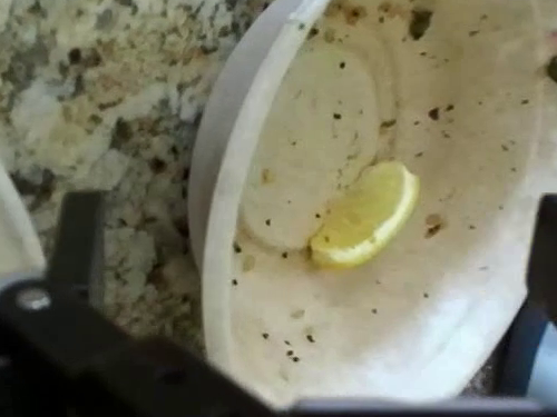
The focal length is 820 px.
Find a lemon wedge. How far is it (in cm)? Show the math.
Position in the image: (365, 216)
Opposite edges: (317, 265), (410, 172)
Size in the image = sqrt((410 - 317)^2 + (265 - 172)^2) = 132 px
Actual size ≈ 5.2 cm
Distance from the camera = focal length * actual size / size in the image = 820 * 5.2 / 132 = 32.3 cm
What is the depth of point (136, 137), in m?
0.259
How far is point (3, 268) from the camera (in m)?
0.176
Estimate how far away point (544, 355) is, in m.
0.449
